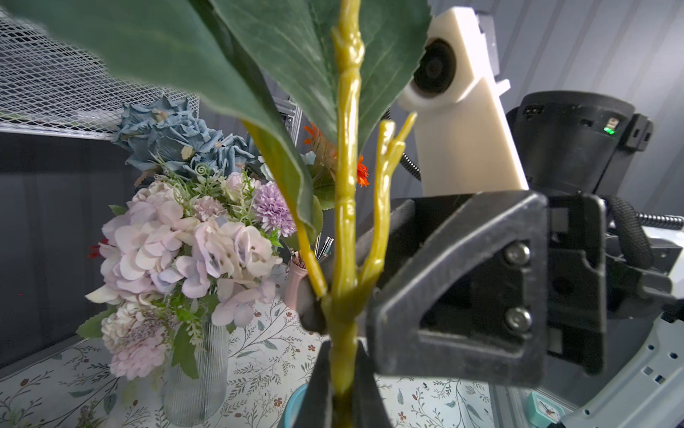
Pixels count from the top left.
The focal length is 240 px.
Input: Check: the full bouquet at (187, 253) nearer than 43 centimetres to camera?
1. Yes
2. No
Output: 1
Input: Depth-wise, the surface at (55, 158) or the surface at (216, 143): which comes first?
1. the surface at (55, 158)
2. the surface at (216, 143)
Output: 2
Input: Is the surface at (267, 294) more than 28 centimetres from where the picture was taken?
1. Yes
2. No
Output: 2
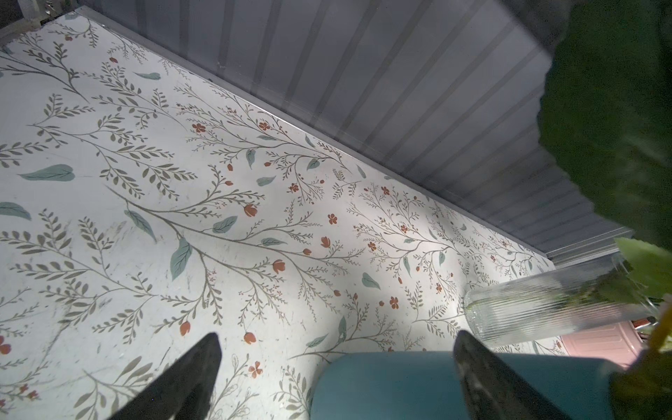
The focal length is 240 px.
Input: Check: the pink cup at (597, 345) nearer than 30 centimetres to camera?
1. No
2. Yes
Output: 1
Input: Depth-wise, the surface at (278, 339) or the surface at (271, 224): which comes first?
1. the surface at (271, 224)
2. the surface at (278, 339)
Output: 2
Input: Is the surface at (218, 49) more than 90 centimetres from where the picture was taken?
1. Yes
2. No
Output: 2
